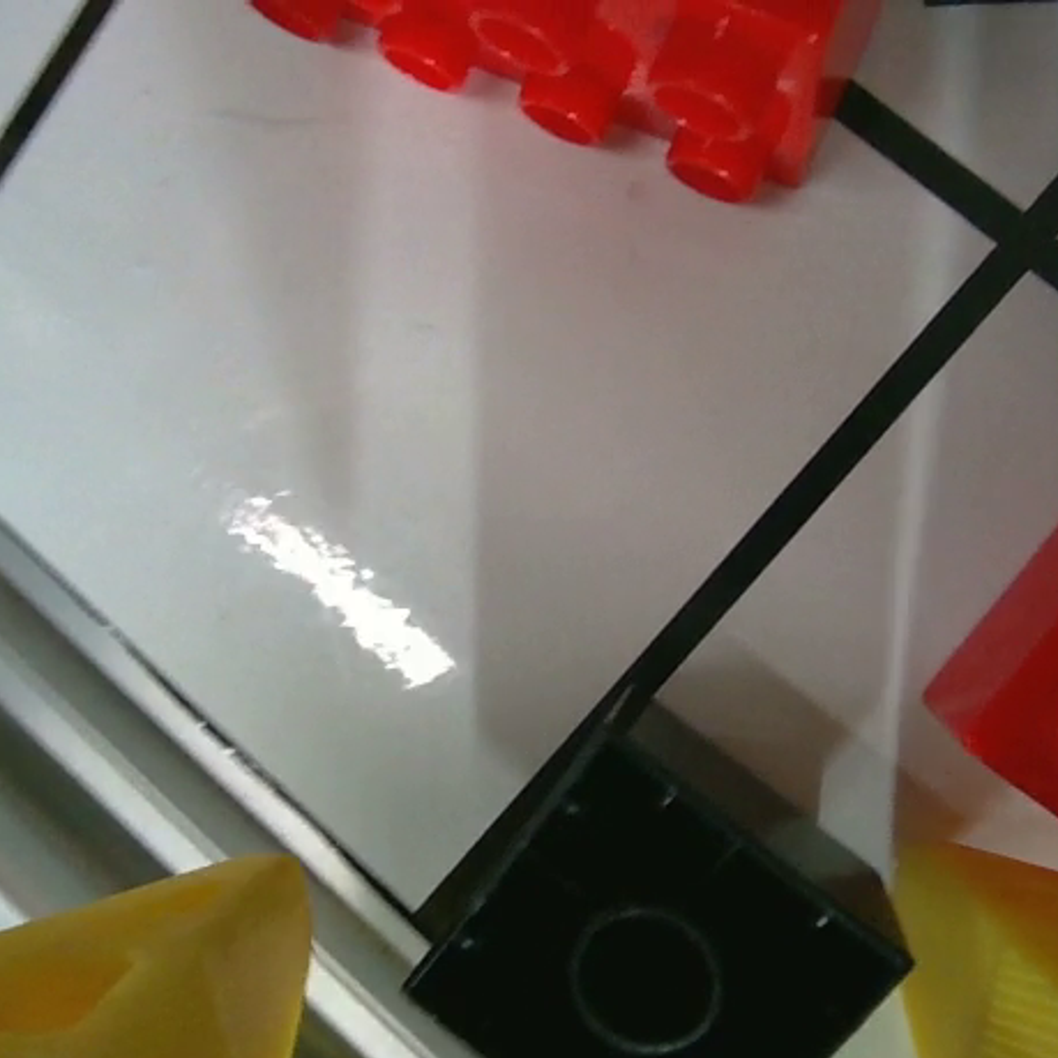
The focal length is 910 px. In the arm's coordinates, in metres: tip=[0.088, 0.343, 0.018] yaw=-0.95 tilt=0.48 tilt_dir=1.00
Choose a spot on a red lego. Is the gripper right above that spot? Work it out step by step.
Red lego: at (727, 79)
Spot straight below the gripper: (595, 898)
Offset right in the picture ≈ 0.016 m
Offset up in the picture ≈ 0.072 m
Picture right, in the arm's axes = (cos(yaw), sin(yaw)) = (cos(-0.95), sin(-0.95)) = (0.582, -0.813)
Picture up, in the arm's axes = (-sin(yaw), cos(yaw)) = (0.813, 0.582)
Move = offset right × picture right + offset up × picture up = 0.016 × (0.582, -0.813) + 0.072 × (0.813, 0.582) = (0.068, 0.029) m
Target = tip + move = (0.088, 0.343) + (0.068, 0.029) = (0.156, 0.372) m
Distance to move = √(0.068² + 0.029²) = 0.074 m
Lined up (within 0.02 m)? 0.074 ≥ 0.02, so no
